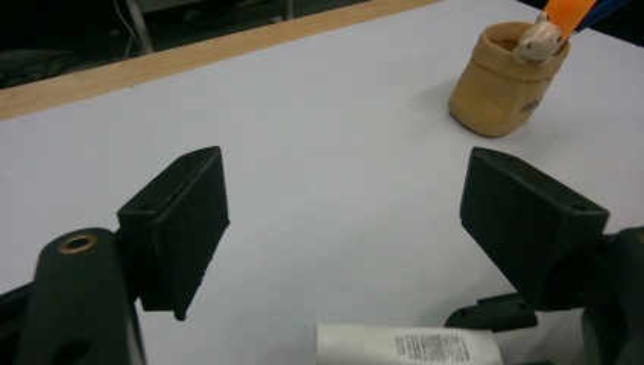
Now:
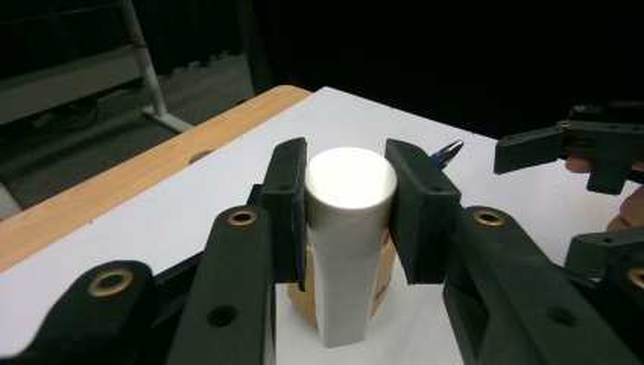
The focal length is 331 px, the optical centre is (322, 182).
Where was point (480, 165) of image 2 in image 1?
[637, 68]
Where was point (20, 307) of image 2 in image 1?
[259, 73]
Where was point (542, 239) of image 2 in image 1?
out of view
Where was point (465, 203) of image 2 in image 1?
[612, 90]
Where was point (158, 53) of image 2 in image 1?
out of view
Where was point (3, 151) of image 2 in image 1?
[161, 35]
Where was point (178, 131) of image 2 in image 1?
hidden
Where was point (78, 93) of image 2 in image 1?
out of view
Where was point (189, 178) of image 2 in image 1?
[363, 30]
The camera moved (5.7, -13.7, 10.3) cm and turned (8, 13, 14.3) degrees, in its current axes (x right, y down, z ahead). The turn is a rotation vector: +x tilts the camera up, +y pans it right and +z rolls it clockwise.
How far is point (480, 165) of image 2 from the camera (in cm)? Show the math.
Same point in image 1: (637, 68)
Lens distortion: small
Without the rotation = (637, 68) rotated by (-8, -13, -14.3) degrees = (485, 79)
Parallax in y = 79 - 165 = -86 px
Pixels from centre = 79 - 182 = -103 px
Depth = (focal length * move down - pixels from centre * move ahead) / parallax = (331 * (-13.7) - (-103) * 10.3) / (-86) = (-4534.7 - (-1060.9)) / (-86) = -3473.8 / (-86) = 40.4 cm
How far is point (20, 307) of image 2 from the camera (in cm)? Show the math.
Same point in image 1: (259, 73)
Lens distortion: small
Without the rotation = (259, 73) rotated by (-8, -13, -14.3) degrees = (159, 145)
Parallax in y = 145 - 307 = -162 px
Pixels from centre = 145 - 182 = -37 px
Depth = (focal length * move down - pixels from centre * move ahead) / parallax = (331 * (-13.7) - (-37) * 10.3) / (-162) = (-4534.7 - (-381.1)) / (-162) = -4153.6 / (-162) = 25.6 cm
